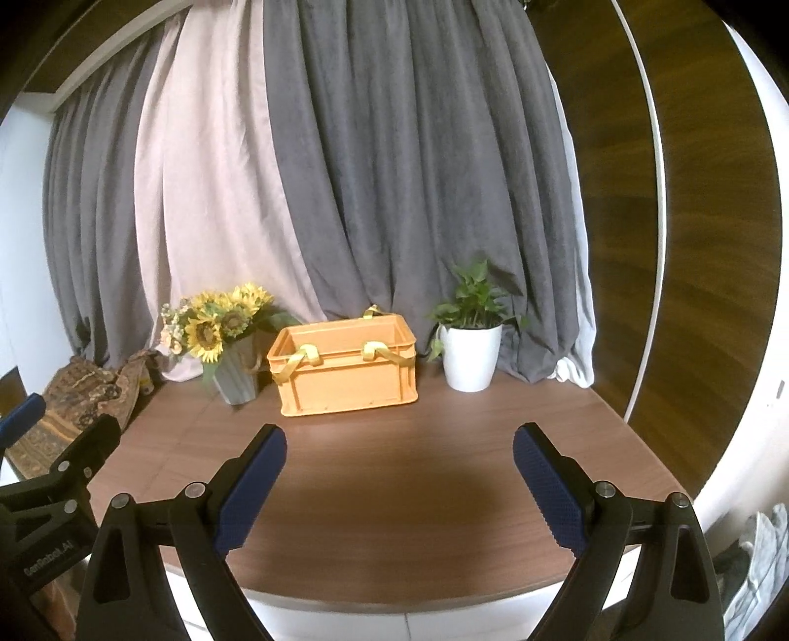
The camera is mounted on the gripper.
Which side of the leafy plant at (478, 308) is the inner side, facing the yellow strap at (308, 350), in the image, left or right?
left

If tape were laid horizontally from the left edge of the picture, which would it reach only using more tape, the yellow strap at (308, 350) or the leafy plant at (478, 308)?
the leafy plant

